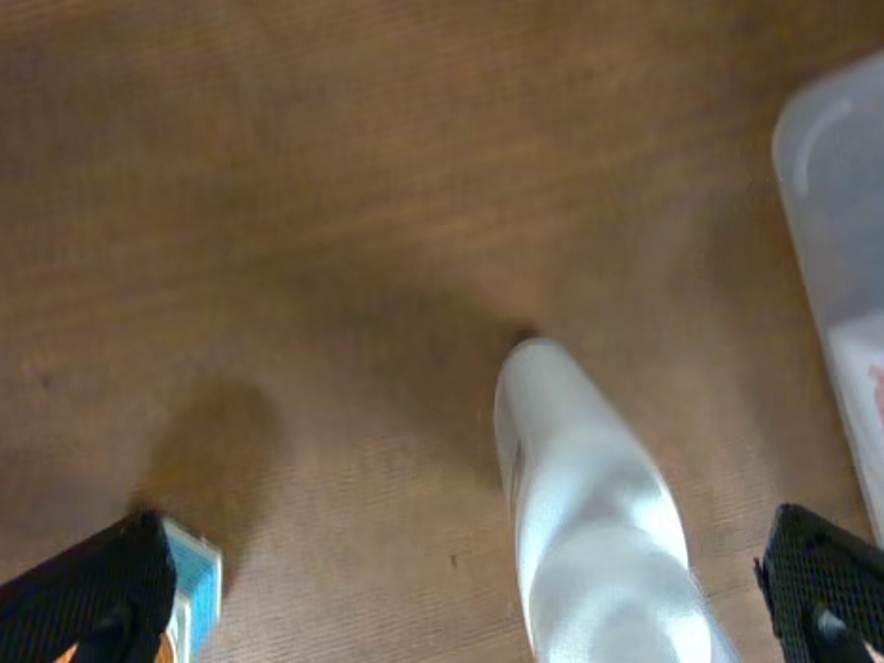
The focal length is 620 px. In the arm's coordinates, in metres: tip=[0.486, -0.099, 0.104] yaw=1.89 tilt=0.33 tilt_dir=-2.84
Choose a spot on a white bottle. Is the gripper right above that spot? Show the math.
White bottle: at (616, 609)
Spot straight below the gripper: (471, 383)
Gap right in the image ≈ 0.022 m
Gap up in the image ≈ -0.007 m
Image right, in the arm's axes = (cos(yaw), sin(yaw)) = (cos(1.89), sin(1.89)) = (-0.314, 0.949)
Image up, in the arm's axes = (-sin(yaw), cos(yaw)) = (-0.949, -0.314)
Move = gap right · image right + gap up · image up = 0.022 · (-0.314, 0.949) + (-0.007) · (-0.949, -0.314) = (0.000, 0.023) m
Target = tip + move = (0.486, -0.099) + (0.000, 0.023) = (0.486, -0.076) m
Length of the move = √(0.000² + 0.023²) = 0.023 m
Lined up (within 0.02 m)? 0.023 ≥ 0.02, so no
